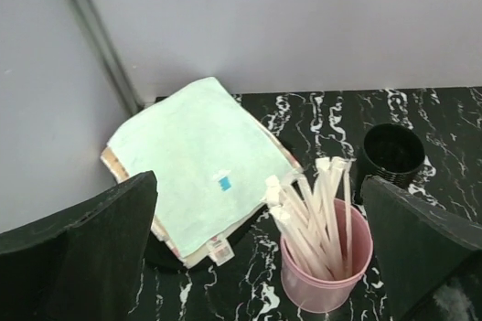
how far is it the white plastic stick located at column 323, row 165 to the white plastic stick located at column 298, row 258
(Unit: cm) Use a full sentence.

Going straight from the white plastic stick located at column 323, row 165 to the white plastic stick located at column 298, row 258 covers 12.4 cm.

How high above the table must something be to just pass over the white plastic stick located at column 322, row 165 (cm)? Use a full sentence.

Measured up from the table, the highest point of the white plastic stick located at column 322, row 165 is at 22.6 cm.

